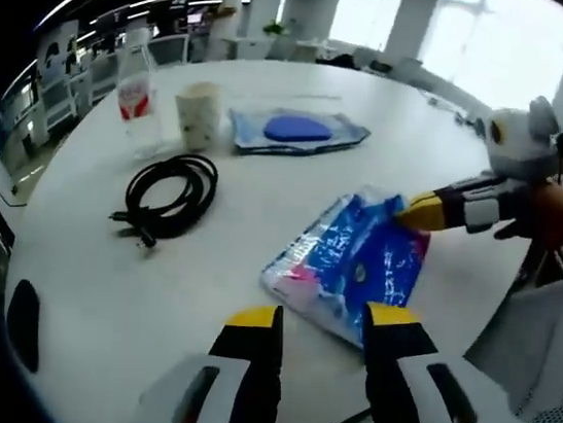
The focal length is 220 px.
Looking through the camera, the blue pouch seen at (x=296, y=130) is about 0.318 m away.
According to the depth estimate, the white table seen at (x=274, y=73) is 0.650 m from the camera.
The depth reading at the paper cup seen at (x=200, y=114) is 0.234 m.
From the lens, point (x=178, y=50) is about 1.581 m away.
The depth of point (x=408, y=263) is 0.167 m.
